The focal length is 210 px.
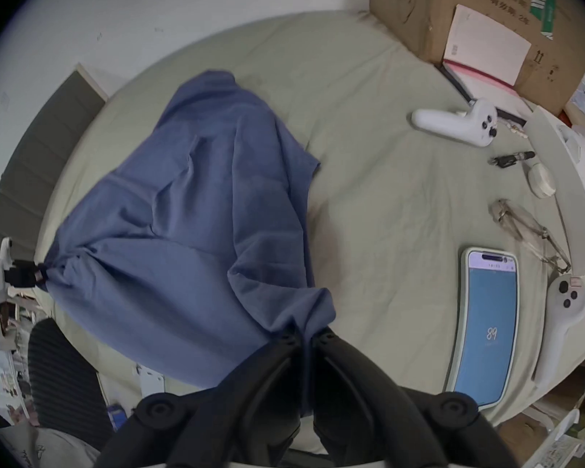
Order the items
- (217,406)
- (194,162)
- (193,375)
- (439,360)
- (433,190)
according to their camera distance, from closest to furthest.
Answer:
1. (217,406)
2. (439,360)
3. (193,375)
4. (433,190)
5. (194,162)

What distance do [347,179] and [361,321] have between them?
0.132m

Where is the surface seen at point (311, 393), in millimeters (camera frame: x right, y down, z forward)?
(8, 79, 82)

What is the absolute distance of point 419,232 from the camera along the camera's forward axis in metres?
0.164

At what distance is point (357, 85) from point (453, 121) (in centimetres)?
14.6

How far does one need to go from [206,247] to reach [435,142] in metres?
0.280

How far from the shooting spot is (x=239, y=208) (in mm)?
183

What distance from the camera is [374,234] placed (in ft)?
0.568

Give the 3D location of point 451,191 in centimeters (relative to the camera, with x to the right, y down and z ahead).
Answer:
(16.5, -4.6, 16.9)

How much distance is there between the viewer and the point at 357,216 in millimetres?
181

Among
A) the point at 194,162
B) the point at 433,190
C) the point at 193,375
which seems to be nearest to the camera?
the point at 193,375

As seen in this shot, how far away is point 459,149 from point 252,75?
0.354 metres

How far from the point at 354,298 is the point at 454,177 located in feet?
0.560

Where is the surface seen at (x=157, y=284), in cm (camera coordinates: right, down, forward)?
(-14.7, 5.2, 18.8)

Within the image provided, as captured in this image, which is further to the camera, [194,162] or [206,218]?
[194,162]

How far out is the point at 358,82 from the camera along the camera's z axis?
245 mm

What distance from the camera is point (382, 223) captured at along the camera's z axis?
6.86 inches

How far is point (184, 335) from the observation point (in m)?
0.160

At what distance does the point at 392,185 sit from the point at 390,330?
0.134 metres

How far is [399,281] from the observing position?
0.510 ft

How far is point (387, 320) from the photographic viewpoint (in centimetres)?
14.7

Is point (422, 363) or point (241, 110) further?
point (241, 110)

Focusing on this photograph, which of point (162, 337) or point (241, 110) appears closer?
point (162, 337)
